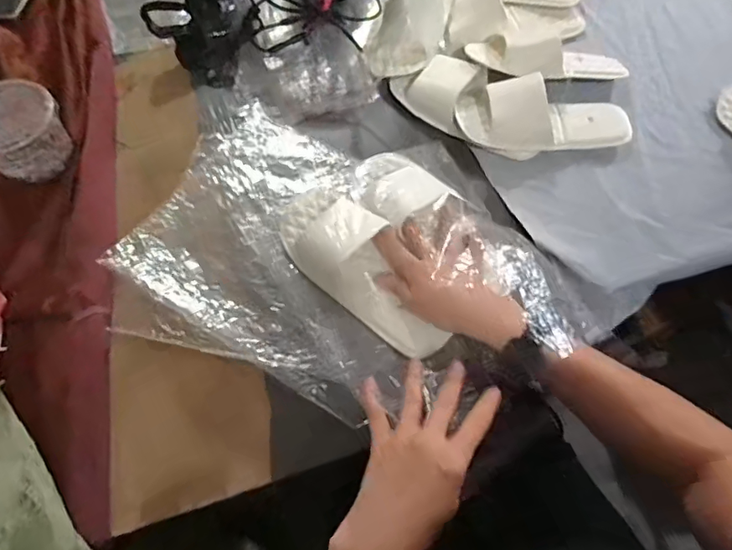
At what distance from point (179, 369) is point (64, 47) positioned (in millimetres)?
533

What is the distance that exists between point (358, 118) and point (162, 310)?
36.6cm

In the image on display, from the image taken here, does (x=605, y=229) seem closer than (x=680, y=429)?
No

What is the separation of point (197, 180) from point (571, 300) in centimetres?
46.5

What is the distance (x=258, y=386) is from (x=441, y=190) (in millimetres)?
299

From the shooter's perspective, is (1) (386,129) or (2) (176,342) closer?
(2) (176,342)

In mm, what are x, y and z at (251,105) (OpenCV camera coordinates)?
(-158, -234, 680)

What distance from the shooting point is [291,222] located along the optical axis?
593mm

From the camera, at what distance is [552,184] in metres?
0.632

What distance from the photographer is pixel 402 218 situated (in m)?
0.558

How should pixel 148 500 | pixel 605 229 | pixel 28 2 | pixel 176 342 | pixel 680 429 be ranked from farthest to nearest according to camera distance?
1. pixel 28 2
2. pixel 605 229
3. pixel 176 342
4. pixel 148 500
5. pixel 680 429

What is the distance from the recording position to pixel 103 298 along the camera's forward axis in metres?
0.550

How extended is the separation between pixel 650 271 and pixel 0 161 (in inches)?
31.11

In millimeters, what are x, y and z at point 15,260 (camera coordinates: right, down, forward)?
(-396, -17, 558)

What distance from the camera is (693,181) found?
2.055ft

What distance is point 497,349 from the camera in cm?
47.6

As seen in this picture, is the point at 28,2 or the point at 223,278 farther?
the point at 28,2

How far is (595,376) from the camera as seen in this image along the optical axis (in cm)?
43.2

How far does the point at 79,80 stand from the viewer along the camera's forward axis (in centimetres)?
68.8

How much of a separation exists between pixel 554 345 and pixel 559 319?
0.118 feet

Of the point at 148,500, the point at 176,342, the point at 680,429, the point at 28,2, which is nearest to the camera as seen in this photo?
the point at 680,429

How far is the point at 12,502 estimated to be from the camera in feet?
1.432

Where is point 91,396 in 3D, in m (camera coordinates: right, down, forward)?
(-0.283, 0.125, 0.509)
